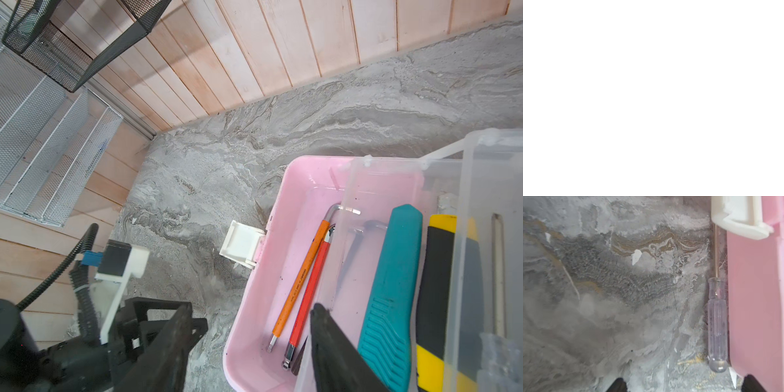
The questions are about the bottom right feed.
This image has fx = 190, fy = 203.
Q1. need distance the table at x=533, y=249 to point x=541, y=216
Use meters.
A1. Somewhere around 0.023 meters.

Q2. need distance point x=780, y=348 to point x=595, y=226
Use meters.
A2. Somewhere around 0.152 meters.

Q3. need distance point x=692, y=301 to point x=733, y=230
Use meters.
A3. Somewhere around 0.078 meters.

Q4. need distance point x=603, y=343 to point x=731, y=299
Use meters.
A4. Somewhere around 0.112 meters.

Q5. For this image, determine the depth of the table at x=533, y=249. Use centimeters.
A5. Its depth is about 14.6 centimeters.

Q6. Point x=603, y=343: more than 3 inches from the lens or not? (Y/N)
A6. Y

